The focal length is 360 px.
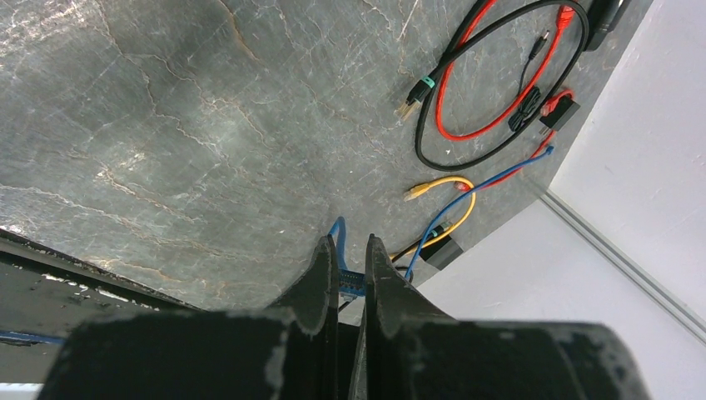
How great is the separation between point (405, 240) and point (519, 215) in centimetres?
49.5

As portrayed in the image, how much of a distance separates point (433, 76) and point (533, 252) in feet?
2.422

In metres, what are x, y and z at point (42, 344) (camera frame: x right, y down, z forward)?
(-0.265, 0.119, 0.298)

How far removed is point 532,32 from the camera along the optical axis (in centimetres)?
37.8

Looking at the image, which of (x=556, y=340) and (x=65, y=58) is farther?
(x=65, y=58)

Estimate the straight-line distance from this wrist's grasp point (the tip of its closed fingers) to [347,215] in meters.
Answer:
0.289

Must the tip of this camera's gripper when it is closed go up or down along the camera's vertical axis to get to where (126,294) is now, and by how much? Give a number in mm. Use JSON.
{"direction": "down", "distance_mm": 64}

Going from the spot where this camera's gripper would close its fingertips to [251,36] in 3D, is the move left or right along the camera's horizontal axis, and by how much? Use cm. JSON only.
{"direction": "left", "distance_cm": 6.3}

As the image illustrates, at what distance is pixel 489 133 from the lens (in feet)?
1.623

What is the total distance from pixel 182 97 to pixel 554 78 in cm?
47.2

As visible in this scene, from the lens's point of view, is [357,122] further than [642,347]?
No

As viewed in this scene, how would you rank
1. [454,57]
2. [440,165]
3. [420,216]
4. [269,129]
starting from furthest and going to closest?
[420,216] > [440,165] > [454,57] > [269,129]

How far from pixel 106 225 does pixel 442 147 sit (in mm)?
353

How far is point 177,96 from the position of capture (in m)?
0.216

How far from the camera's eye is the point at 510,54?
38.6 centimetres

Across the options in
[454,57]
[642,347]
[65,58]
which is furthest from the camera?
[642,347]

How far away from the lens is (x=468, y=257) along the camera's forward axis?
0.930m

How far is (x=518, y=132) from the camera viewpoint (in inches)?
20.60

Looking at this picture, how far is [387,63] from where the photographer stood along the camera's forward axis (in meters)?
0.295

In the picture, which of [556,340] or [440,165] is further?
[440,165]

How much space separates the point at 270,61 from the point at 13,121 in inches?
5.44

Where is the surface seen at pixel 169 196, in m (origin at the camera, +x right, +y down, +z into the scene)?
(-0.141, -0.004, 0.267)

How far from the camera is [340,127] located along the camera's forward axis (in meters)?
0.318

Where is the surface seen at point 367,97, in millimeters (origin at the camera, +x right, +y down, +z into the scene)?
(7, -89, 310)

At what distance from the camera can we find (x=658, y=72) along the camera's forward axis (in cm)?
54.8

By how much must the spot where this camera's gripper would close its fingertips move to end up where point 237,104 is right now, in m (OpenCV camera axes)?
(-0.080, -0.084, 0.094)

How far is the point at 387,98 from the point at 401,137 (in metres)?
0.064
